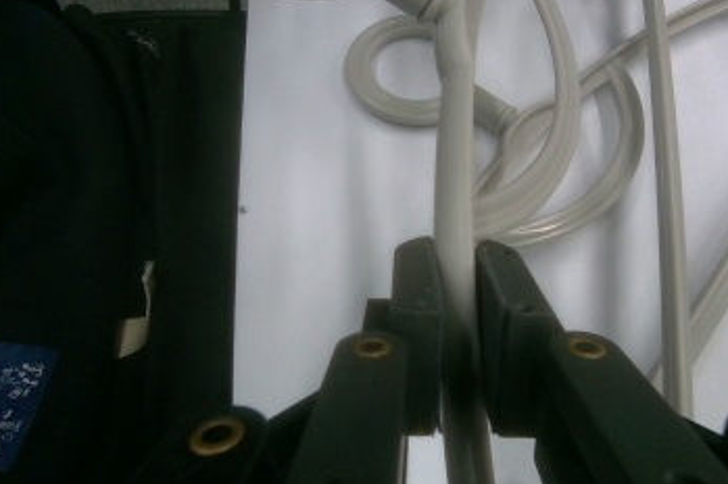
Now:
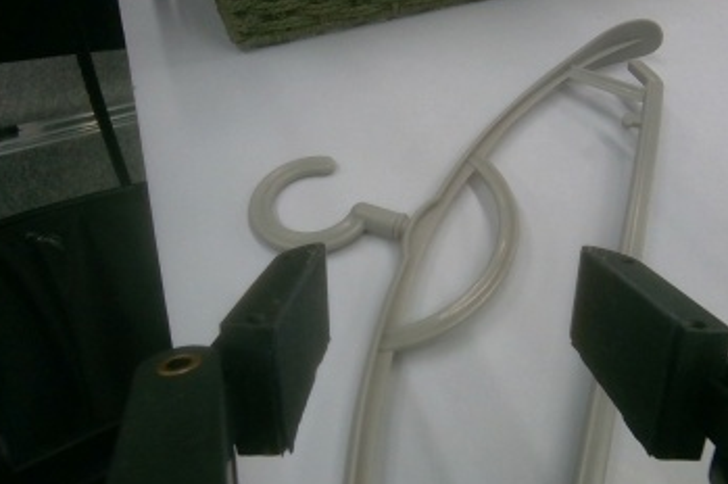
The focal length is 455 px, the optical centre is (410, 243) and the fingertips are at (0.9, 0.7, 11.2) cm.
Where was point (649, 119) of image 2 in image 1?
out of view
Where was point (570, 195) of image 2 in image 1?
[709, 139]
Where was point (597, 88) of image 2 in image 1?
out of view
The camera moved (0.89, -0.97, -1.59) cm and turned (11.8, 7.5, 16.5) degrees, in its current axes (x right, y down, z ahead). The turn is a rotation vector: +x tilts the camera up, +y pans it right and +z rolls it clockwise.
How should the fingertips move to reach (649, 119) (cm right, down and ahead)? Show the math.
In image 1: out of view, so can't triangulate
Estimated depth ≈ 25.5 cm
Right of the camera = (x - centre x) × depth / focal length = (649 - 410) × 25.5 / 455 = 13.4 cm
Down from the camera = (y - centre y) × depth / focal length = (119 - 243) × 25.5 / 455 = -6.9 cm
Offset = (right, down, depth) - fingertips = (13.4, -6.9, 25.5) - (0.9, 0.7, 11.2) = (12.5, -7.6, 14.3) cm
Would closing now pinch that exact spot? no
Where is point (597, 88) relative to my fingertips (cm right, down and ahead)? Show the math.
In image 1: out of view, so can't triangulate
Estimated depth ≈ 28.3 cm
Right of the camera = (x - centre x) × depth / focal length = (597 - 410) × 28.3 / 455 = 11.6 cm
Down from the camera = (y - centre y) × depth / focal length = (88 - 243) × 28.3 / 455 = -9.6 cm
Offset = (right, down, depth) - fingertips = (11.6, -9.6, 28.3) - (0.9, 0.7, 11.2) = (10.7, -10.3, 17.1) cm
Would closing now pinch that exact spot? no
